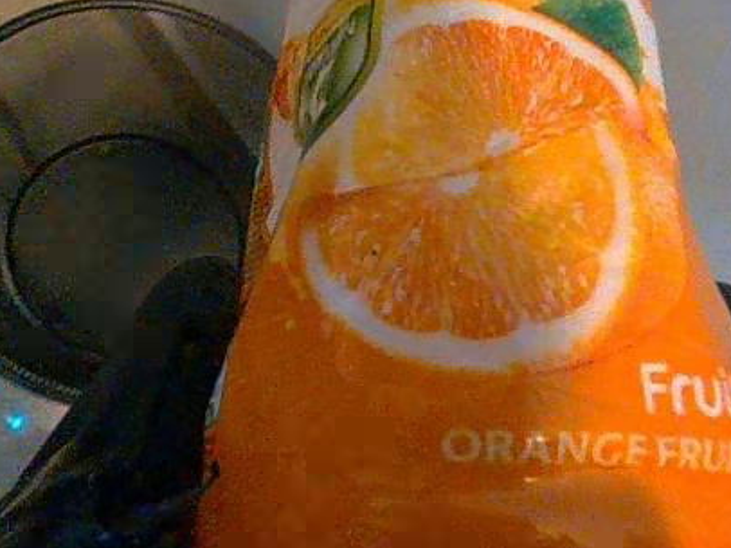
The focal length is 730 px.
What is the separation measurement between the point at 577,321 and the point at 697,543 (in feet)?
0.064

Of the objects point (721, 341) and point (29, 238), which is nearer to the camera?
point (721, 341)

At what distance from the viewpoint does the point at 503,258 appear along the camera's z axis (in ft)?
0.198

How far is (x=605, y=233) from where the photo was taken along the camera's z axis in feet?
0.205

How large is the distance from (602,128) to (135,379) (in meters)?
0.049

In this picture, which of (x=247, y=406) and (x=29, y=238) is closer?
(x=247, y=406)

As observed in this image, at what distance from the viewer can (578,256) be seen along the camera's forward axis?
0.201ft

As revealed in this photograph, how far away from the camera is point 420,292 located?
6.0 centimetres

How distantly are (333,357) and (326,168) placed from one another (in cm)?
1.8

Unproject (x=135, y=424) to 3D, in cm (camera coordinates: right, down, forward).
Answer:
(-2.0, 1.3, 6.5)

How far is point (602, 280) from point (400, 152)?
21 mm

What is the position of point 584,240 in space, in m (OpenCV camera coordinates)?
(0.019, -0.003, 0.062)

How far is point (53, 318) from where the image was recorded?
621mm

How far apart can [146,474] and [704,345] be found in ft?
0.163

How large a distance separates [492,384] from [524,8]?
1.45 inches

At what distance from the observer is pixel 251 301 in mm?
71

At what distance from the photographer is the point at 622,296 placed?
0.061 meters

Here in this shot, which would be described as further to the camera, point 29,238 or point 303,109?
point 29,238

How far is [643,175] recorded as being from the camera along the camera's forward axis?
0.066 m

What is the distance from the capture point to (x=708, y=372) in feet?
0.206

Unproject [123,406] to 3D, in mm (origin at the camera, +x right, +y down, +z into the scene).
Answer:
(-21, 12, 66)
